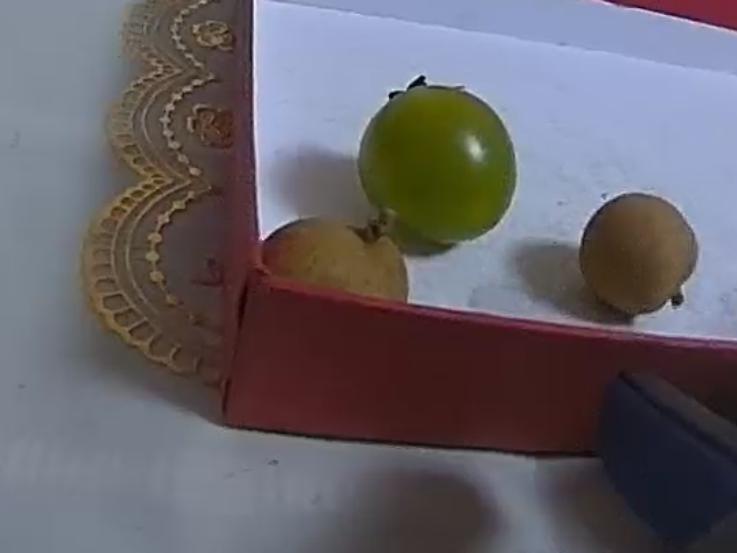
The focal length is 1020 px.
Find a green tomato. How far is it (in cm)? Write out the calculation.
Pixel: (434, 165)
Edges: (378, 112), (503, 214)
Apparent size = sqrt((503 - 378)^2 + (214 - 112)^2) = 161 px
Actual size ≈ 3.5 cm
Distance = focal length * actual size / apparent size = 1020 * 3.5 / 161 = 22.2 cm
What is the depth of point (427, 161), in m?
0.212
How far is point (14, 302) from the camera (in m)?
0.188
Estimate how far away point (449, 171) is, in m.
0.212
